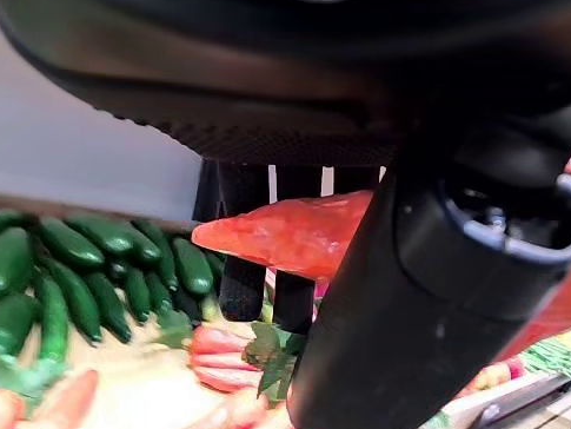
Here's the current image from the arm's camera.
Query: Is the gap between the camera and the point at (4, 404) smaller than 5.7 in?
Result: no
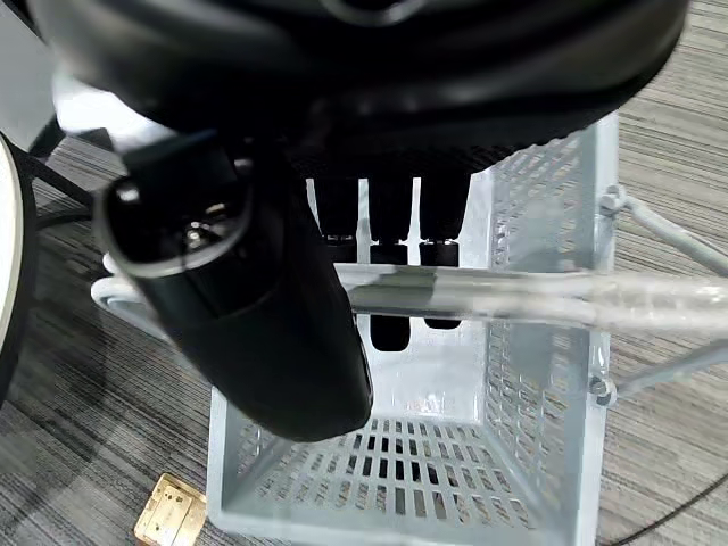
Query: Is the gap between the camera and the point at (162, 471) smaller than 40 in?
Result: yes
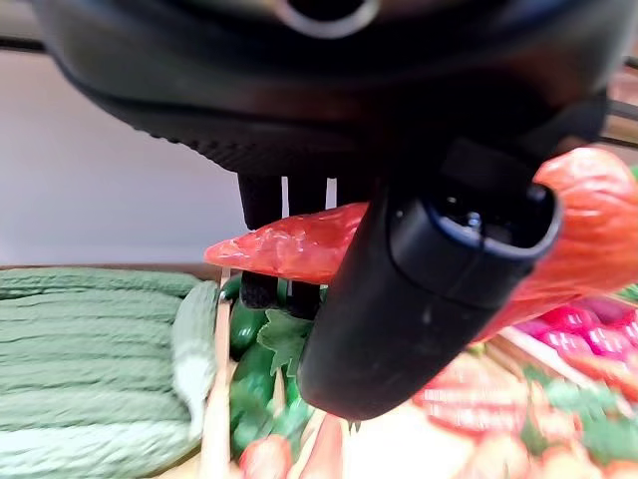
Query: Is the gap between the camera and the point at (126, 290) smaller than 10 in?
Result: no
